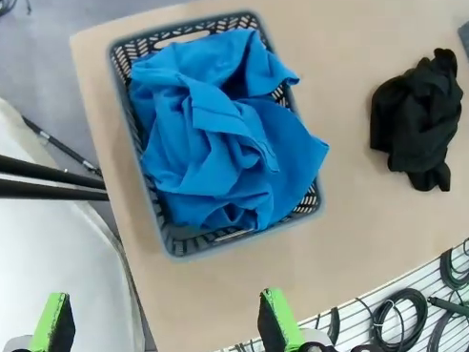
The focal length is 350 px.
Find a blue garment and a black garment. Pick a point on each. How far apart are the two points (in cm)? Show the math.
Blue garment: pixel (225, 133), depth ~ 37.6 cm
Black garment: pixel (418, 117), depth ~ 48.2 cm
Offset across the image ~ 35.4 cm
Depth offset = 48.2 - 37.6 = 10.6 cm
Straight-line distance = sqrt(offset across the image**2 + depth offset**2) = sqrt(35.4**2 + 10.6**2) = 37.0 cm
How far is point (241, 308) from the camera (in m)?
0.555
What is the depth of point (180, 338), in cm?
55.1
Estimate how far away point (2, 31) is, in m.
1.414
